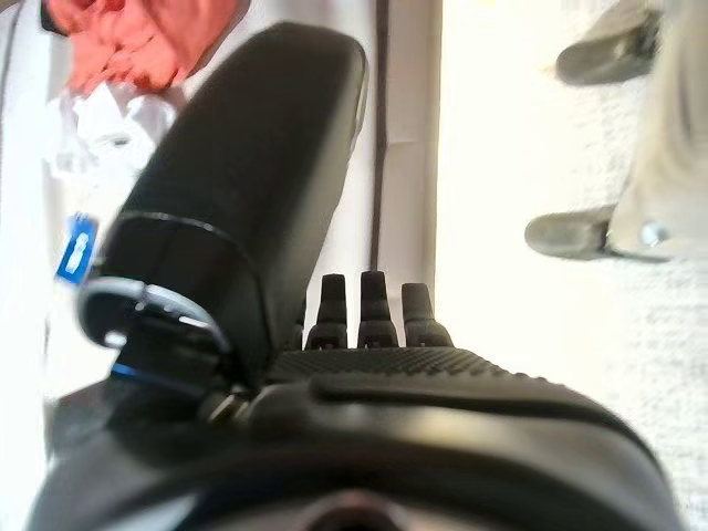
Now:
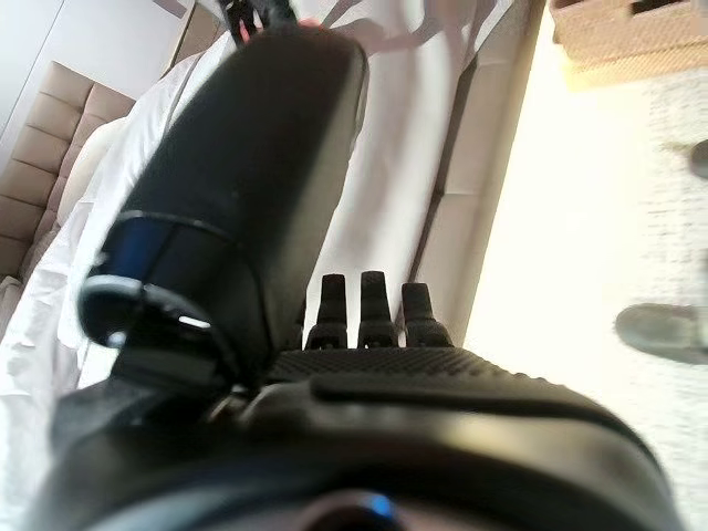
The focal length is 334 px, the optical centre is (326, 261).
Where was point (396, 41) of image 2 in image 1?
out of view
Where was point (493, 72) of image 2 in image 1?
out of view
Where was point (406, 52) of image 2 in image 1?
out of view
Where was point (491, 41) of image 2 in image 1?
out of view
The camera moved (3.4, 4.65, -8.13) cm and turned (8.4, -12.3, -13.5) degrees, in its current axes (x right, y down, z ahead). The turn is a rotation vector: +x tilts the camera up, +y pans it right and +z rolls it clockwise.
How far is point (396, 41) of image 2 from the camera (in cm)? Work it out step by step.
Same point in image 1: out of view, so can't triangulate
Depth ~ 55.1 cm
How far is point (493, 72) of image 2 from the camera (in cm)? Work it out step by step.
Same point in image 1: out of view, so can't triangulate
Depth ~ 59.0 cm
